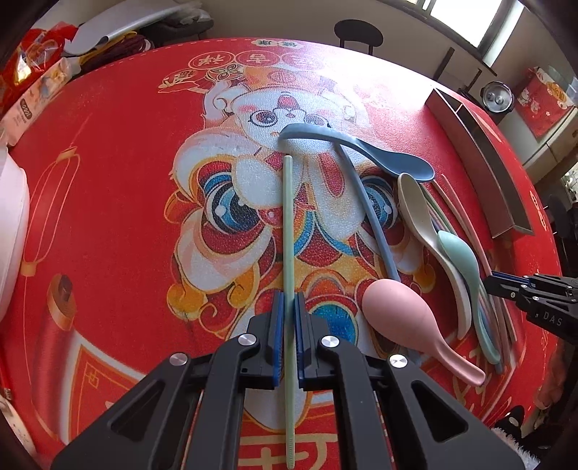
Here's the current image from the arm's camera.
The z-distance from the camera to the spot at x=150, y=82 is 8.3 inches.
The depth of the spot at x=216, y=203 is 6.0 inches.
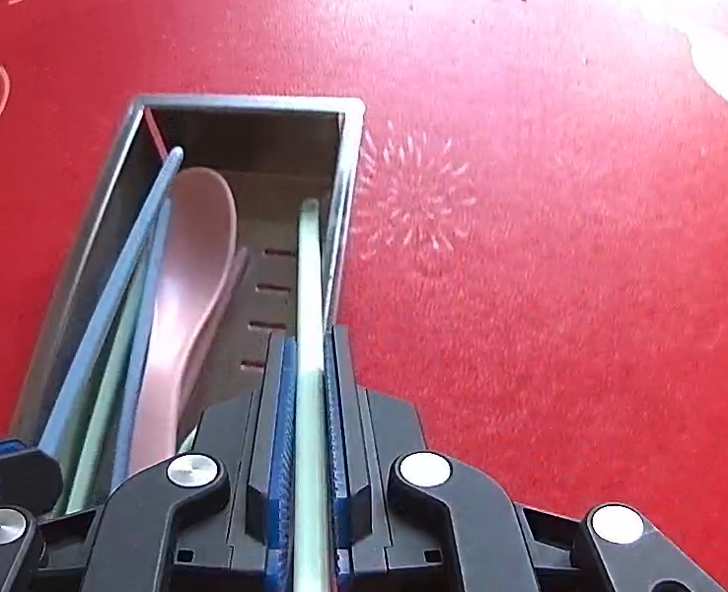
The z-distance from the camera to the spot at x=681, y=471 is 7.9 inches.
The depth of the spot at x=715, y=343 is 8.8 inches.
